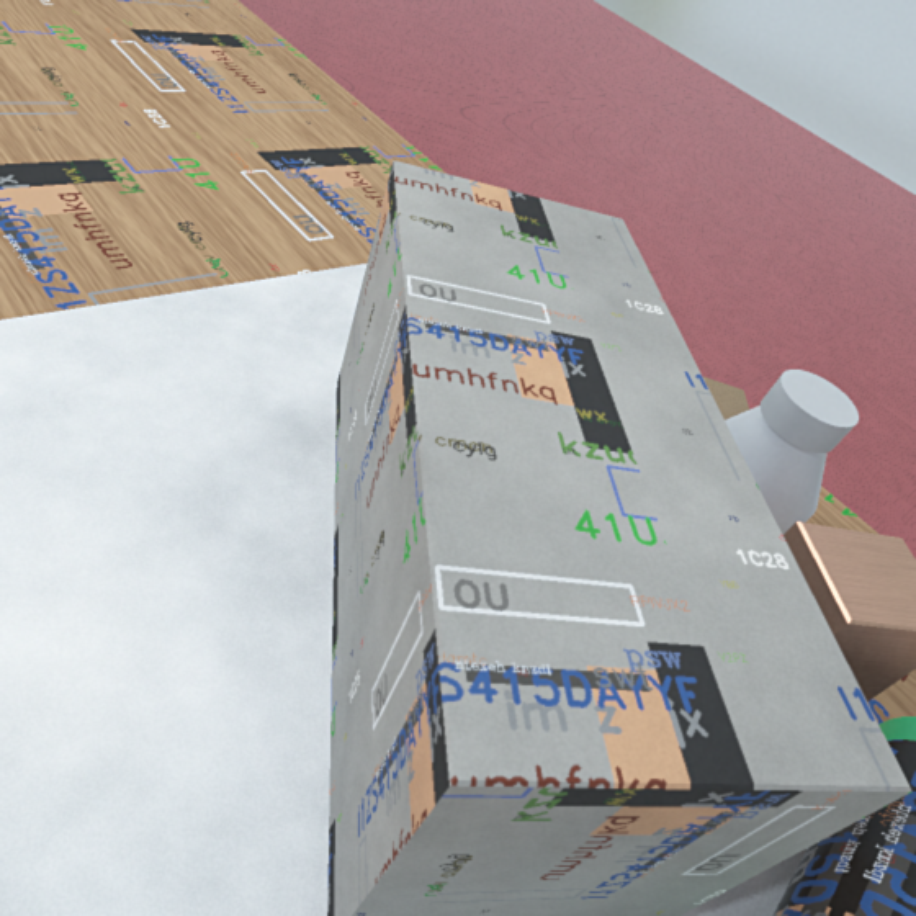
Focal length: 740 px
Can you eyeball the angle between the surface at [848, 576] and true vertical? approximately 90°
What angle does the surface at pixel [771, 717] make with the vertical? approximately 90°
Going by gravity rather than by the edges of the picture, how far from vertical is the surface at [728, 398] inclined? approximately 90°
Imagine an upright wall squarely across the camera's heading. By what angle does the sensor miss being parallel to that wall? approximately 42°
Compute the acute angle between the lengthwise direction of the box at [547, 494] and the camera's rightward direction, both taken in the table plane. approximately 84°
